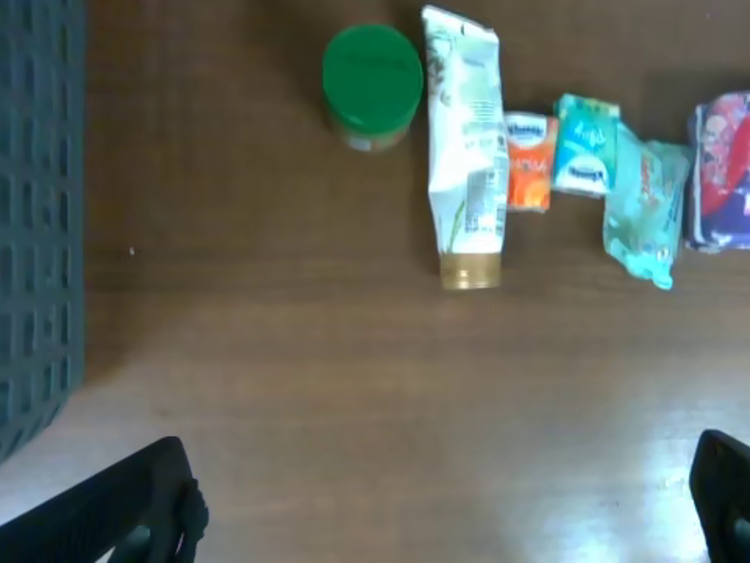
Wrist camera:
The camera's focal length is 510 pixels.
if the hand moves 200 millimetres straight ahead, does it still fall short of the round container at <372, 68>
Yes or no? Answer: yes
For a student exercise: find the displacement, in the gripper frame, from the fingertips to the packet at <532, 130>. Roughly is fine. Say it as you would aloud. Answer: sixty-nine millimetres right, three millimetres up and three hundred forty-nine millimetres forward
up or down, end-effector frame, gripper line to the round container, how far
Roughly is fine. Say it as you would aloud. Answer: fifty-three millimetres up
Gripper needs to go left or right to reach the round container? Answer: left
